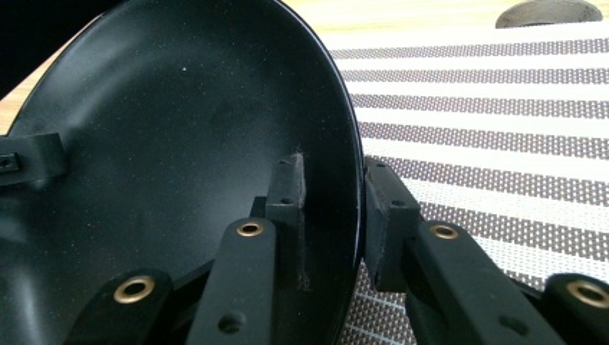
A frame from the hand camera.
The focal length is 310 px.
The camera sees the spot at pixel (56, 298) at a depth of 14.9 centimeters.
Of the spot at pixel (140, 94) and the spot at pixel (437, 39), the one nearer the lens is the spot at pixel (140, 94).
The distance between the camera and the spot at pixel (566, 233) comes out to 11.6 centimeters.
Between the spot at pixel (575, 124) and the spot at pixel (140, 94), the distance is 21.7 centimeters.
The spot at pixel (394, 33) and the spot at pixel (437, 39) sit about 3.1 centimeters from each other.
